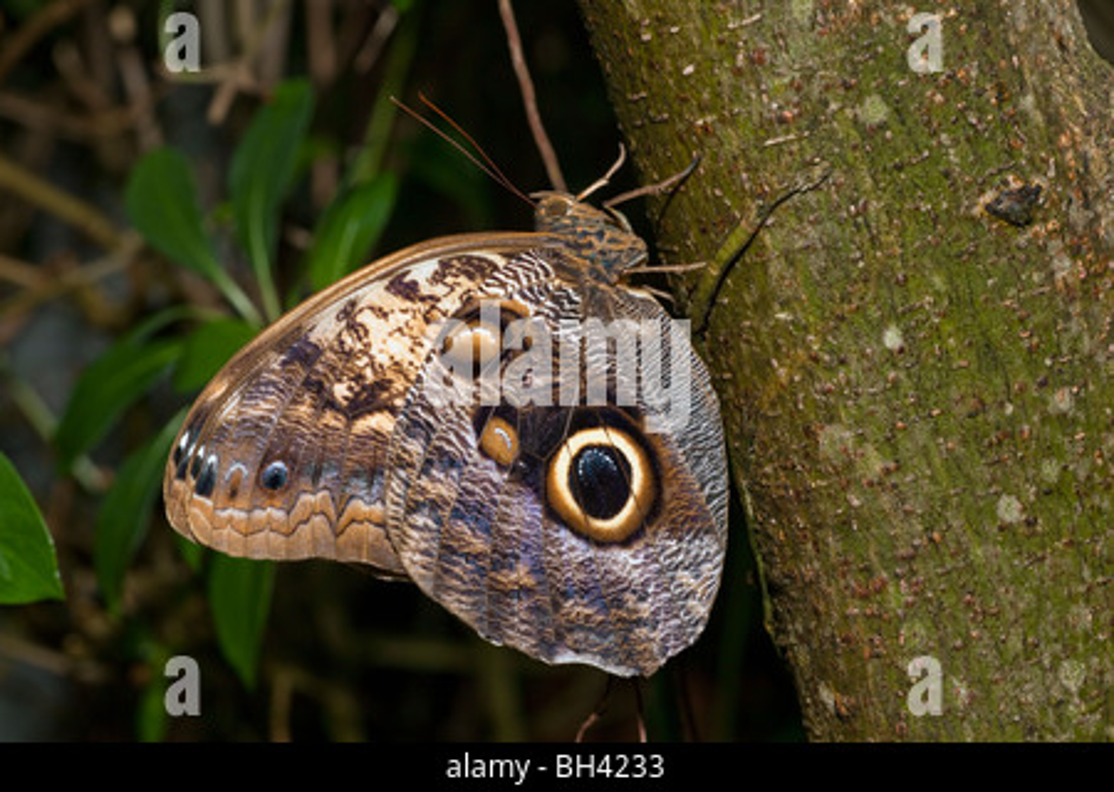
The nearer to the camera, of the green leaf at x=268, y=176 and the owl butterfly at x=481, y=441, is the owl butterfly.
The spot at x=293, y=642 sits 37 cm from the camera.
Seen from the camera, the spot at x=1050, y=652 lies at a depth of 20 cm.
From the viewpoint of this photo, the spot at x=946, y=253 is 20 cm away.
distance from the owl butterfly at x=481, y=441 to the green leaf at x=268, y=176 is roughly 8 cm
